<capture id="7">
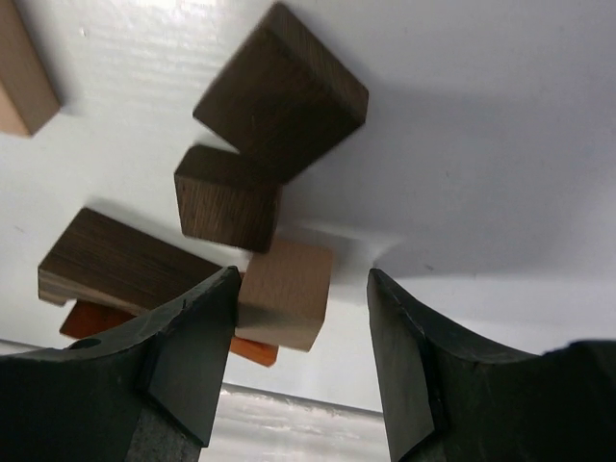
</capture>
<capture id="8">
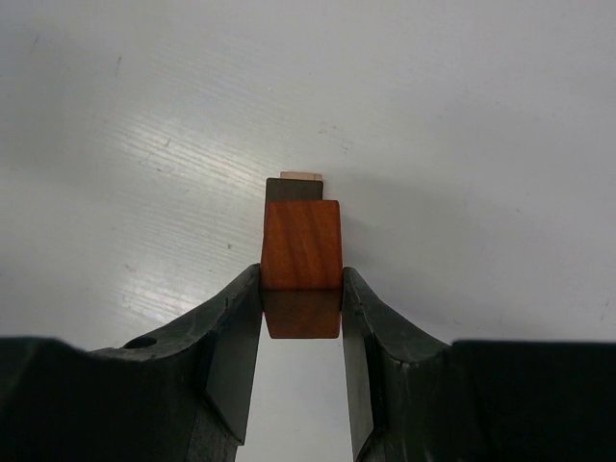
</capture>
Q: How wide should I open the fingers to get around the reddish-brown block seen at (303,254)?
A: 29 mm
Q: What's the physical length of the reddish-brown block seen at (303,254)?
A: 58 mm
